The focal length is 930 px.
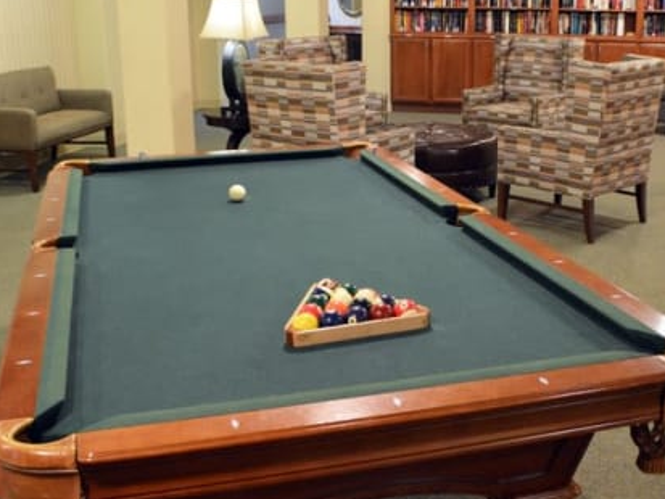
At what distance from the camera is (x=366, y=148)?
4.08 metres

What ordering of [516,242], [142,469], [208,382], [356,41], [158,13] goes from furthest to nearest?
[356,41] → [158,13] → [516,242] → [208,382] → [142,469]

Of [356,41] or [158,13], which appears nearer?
[158,13]

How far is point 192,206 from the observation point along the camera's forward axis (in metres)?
3.26

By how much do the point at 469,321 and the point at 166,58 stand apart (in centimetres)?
433

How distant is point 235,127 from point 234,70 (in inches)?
18.1

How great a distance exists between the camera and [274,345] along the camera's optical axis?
200 centimetres

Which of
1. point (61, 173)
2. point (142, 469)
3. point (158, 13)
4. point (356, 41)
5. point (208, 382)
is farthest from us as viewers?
point (356, 41)

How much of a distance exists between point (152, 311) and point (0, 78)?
227 inches

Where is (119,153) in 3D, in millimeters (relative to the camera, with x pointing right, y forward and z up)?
(-1916, 8500, 865)

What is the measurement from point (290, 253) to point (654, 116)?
395 centimetres

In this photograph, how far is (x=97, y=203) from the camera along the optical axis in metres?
3.34

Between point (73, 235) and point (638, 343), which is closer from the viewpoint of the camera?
point (638, 343)

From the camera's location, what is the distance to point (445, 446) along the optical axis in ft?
5.55

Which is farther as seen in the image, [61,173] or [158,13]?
[158,13]

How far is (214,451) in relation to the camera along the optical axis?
1.56m

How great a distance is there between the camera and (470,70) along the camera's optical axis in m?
11.1

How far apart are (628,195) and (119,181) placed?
13.3 feet

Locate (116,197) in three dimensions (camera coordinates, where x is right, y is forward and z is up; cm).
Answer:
(-78, 343, 19)

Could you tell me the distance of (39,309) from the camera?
83.7 inches

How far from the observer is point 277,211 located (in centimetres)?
314

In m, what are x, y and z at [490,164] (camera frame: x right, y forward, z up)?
(1.09, 6.41, 0.59)

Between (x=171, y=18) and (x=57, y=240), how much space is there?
3.56 metres
